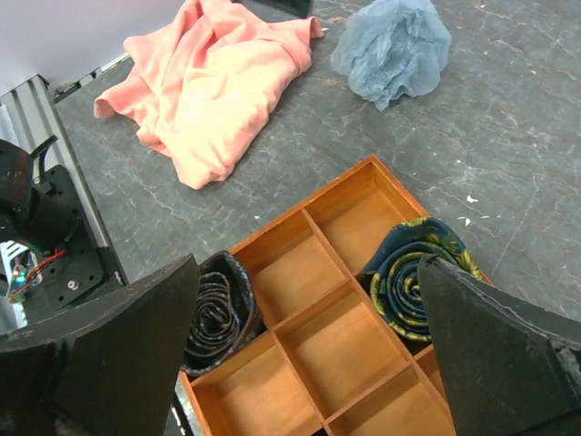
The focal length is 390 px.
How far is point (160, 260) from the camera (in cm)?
44.2
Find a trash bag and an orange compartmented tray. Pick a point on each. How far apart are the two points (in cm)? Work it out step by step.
Trash bag: pixel (391, 50), depth ≈ 39.6 cm
Orange compartmented tray: pixel (328, 377), depth ≈ 35.1 cm
Offset in the image plane ≈ 32.0 cm
Depth offset = 39.6 − 35.1 = 4.5 cm
Straight-line distance = √(offset in the image plane² + depth offset²) = √(32.0² + 4.5²) = 32.3 cm
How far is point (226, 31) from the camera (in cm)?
54.1
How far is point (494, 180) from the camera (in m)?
0.400
